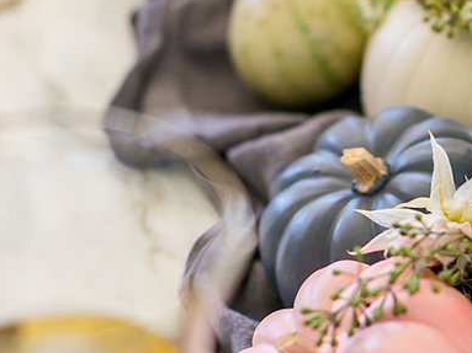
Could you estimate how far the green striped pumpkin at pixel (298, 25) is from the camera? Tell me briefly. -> Somewhere near 32.1 inches.
